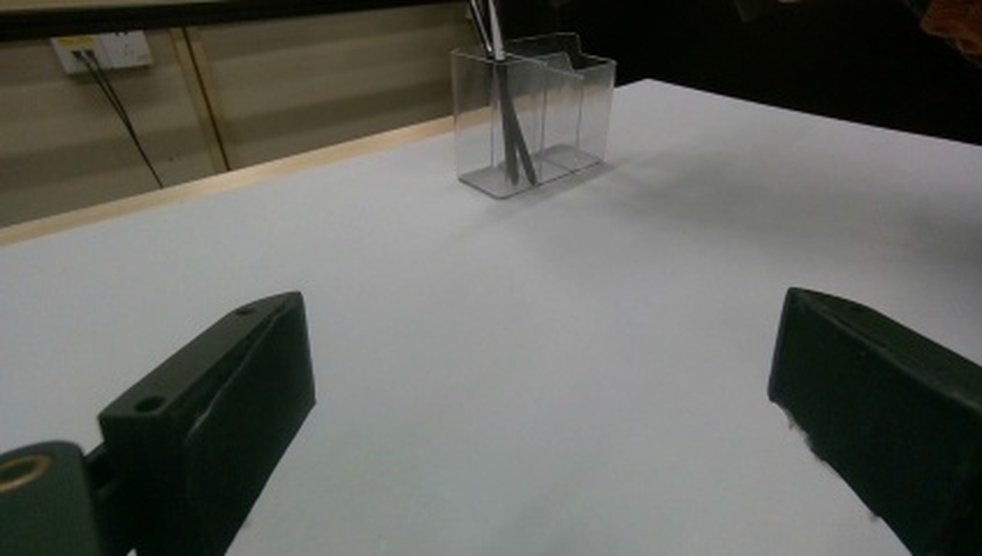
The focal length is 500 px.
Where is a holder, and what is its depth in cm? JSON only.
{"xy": [533, 98], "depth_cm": 36.0}
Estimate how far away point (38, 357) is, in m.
0.24
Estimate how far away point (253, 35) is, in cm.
133.9
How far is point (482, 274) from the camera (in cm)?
30.5
